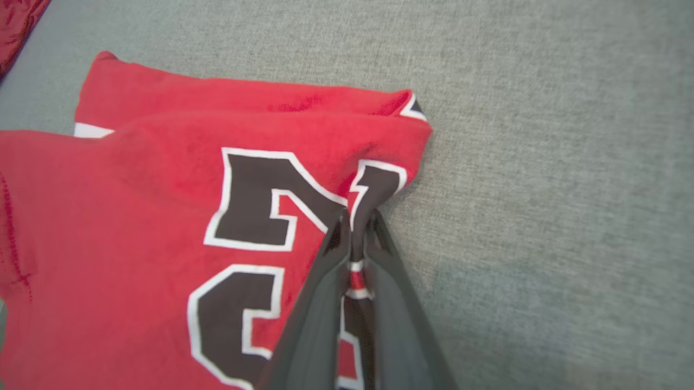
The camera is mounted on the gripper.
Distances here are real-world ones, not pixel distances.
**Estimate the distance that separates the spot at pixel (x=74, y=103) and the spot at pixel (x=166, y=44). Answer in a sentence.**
Between the spot at pixel (x=74, y=103) and the spot at pixel (x=166, y=44), the distance is 10.4 cm.

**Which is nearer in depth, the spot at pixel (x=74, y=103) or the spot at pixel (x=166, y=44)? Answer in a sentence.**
Depth-wise, of the spot at pixel (x=74, y=103) and the spot at pixel (x=166, y=44), the nearer is the spot at pixel (x=166, y=44).

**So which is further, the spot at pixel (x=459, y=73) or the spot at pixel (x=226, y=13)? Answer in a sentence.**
Looking at the spot at pixel (x=459, y=73) and the spot at pixel (x=226, y=13), the one further back is the spot at pixel (x=226, y=13).

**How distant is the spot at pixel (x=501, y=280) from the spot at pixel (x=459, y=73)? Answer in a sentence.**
The Euclidean distance from the spot at pixel (x=459, y=73) to the spot at pixel (x=501, y=280) measures 7.7 cm.

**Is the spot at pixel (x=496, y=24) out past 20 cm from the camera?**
No.

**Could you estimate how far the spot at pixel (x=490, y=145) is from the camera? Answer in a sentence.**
The spot at pixel (x=490, y=145) has a depth from the camera of 9.4 cm.

